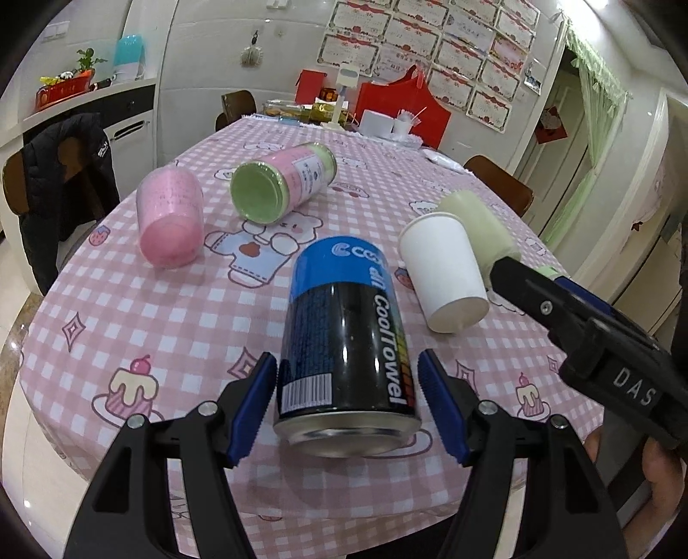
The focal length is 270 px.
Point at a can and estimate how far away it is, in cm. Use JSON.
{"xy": [345, 379], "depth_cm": 9.0}
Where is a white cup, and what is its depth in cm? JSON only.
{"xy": [435, 251], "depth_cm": 20.1}
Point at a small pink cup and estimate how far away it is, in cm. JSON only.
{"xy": [170, 195], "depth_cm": 16.3}
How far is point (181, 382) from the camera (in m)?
0.126
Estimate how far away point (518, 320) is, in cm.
26.1
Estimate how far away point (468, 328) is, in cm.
22.7
